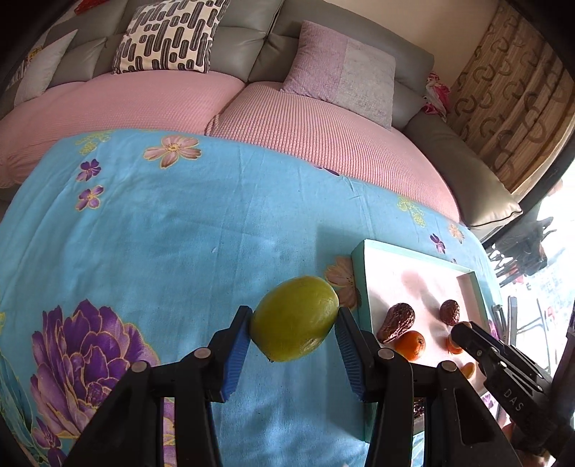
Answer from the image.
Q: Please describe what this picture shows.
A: A black gripper holds a round green object above a table with a blue floral covering, beside a tray of assorted items and in front of a cushioned sofa.
Q: Which object lies further away from the lens, the surface at (244, 283) or the surface at (349, 248)?
A: the surface at (349, 248)
Q: I want to know how far the surface at (369, 137) is from the camera. No need to be exact.
A: 517 millimetres
Q: What depth would a depth sensor at the camera report for the green fruit at (294, 318)? No need to be exact.
A: 99 millimetres
Q: distance camera the surface at (257, 267)
No need to be exact.
A: 222 millimetres
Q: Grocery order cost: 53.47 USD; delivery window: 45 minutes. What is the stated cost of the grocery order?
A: The stated cost of the grocery order is 53.47 USD.
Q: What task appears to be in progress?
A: A gripper appears to be picking up or moving a round green object.
